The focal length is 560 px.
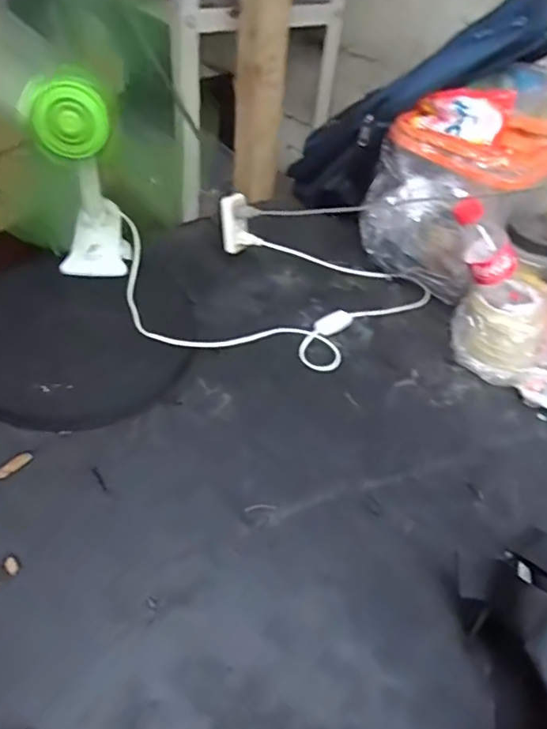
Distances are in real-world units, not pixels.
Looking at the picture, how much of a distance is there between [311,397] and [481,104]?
1.478ft

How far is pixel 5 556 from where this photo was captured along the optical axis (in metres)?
0.499

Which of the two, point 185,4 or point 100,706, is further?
point 185,4

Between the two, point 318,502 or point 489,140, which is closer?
point 318,502

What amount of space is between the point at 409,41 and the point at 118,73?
0.629m

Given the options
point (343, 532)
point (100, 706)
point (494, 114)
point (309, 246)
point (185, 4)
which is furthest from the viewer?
point (185, 4)

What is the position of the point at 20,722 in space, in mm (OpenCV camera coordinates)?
(-186, 264, 408)

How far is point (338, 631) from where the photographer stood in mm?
478

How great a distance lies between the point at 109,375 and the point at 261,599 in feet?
0.985

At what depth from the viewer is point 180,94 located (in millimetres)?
1159

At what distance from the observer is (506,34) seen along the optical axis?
0.740m

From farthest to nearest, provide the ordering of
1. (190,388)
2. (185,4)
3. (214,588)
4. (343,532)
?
(185,4), (190,388), (343,532), (214,588)

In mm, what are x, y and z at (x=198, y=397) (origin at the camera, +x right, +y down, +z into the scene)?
(-89, 39, 656)

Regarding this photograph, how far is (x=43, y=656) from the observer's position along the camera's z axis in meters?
0.445

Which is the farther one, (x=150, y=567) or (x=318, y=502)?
(x=318, y=502)

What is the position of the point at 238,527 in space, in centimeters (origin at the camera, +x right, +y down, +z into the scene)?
(-3.4, 16.0, 54.3)

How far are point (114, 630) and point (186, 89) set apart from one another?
1.061 meters

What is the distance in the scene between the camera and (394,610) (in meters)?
0.492

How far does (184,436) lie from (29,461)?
0.160m

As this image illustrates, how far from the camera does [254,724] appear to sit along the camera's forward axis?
1.385 feet

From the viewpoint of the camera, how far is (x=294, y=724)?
0.424m

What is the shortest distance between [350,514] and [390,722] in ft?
0.610

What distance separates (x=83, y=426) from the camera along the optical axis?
60.9 cm
